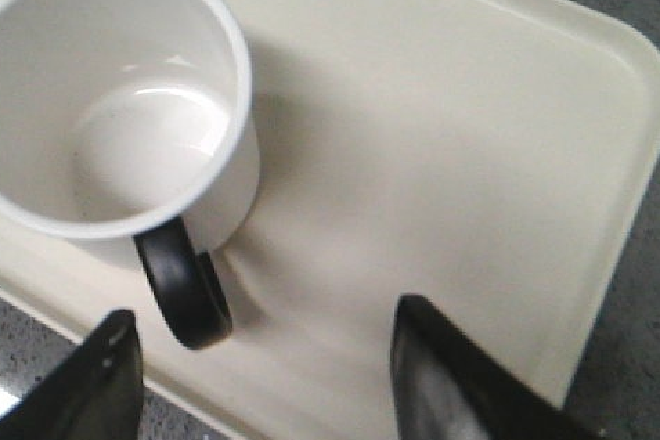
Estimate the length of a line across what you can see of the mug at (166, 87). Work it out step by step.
True size ≈ 8.7 cm
Edge pixels: (59, 237), (226, 6)
Apparent size = √((226 − 59)² + (237 − 6)²) = 285 px
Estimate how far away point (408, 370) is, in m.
0.105
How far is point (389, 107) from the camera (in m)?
0.295
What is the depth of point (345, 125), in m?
0.294
